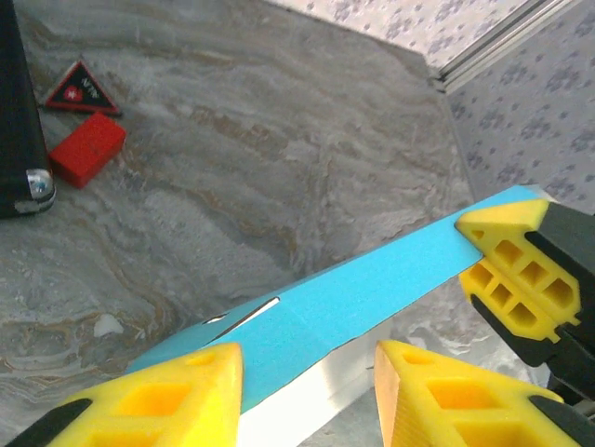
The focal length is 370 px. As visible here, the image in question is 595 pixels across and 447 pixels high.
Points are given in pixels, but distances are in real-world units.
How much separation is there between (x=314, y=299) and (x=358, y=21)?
1.997ft

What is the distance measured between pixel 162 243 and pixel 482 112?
26.72 inches

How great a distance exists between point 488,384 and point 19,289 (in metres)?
0.328

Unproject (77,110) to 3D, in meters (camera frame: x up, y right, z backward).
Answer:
(0.105, -0.208, -0.334)

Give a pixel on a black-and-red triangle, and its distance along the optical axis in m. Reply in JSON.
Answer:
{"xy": [80, 88], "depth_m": 0.339}

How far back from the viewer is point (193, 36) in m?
0.436

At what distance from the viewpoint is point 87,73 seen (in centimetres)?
34.8

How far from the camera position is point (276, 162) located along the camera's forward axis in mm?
444

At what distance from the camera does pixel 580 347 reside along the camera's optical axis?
0.460 feet

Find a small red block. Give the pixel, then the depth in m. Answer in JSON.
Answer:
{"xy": [86, 150], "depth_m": 0.305}

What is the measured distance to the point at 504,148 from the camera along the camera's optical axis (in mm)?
698

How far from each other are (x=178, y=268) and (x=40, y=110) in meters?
0.187

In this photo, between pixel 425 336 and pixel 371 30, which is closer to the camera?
pixel 425 336

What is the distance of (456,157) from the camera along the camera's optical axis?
65.8 centimetres

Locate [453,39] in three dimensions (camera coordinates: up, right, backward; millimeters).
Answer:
(352, 289, -690)

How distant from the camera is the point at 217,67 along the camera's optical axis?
441 mm

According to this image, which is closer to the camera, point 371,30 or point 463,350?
point 463,350

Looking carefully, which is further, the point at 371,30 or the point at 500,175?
the point at 500,175

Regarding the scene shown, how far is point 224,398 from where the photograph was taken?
0.075 meters
